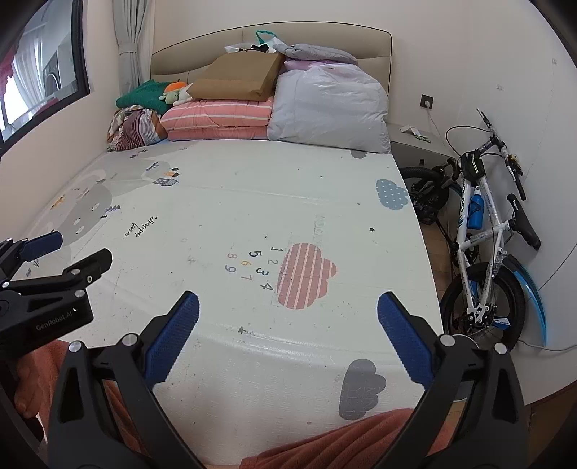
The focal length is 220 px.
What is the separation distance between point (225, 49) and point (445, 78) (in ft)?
4.704

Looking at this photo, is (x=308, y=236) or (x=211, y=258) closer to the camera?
(x=211, y=258)

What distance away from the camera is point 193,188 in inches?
25.40

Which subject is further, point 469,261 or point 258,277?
point 469,261

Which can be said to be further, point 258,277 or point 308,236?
point 308,236

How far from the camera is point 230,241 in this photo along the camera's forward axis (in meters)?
0.490

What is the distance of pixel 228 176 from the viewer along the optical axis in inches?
27.10

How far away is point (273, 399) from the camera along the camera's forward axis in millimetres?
259

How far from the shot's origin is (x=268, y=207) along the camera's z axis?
1.891 ft

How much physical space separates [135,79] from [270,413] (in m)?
1.917

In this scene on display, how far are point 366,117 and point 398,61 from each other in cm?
72.8

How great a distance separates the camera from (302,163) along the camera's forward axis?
748mm

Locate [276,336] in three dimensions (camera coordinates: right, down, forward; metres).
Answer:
(-0.019, 0.169, 0.333)

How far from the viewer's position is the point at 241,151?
830 millimetres

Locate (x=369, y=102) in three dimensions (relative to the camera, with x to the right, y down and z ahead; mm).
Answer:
(317, -505, 723)

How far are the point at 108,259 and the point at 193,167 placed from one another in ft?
2.301

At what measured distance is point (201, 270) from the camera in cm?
42.9
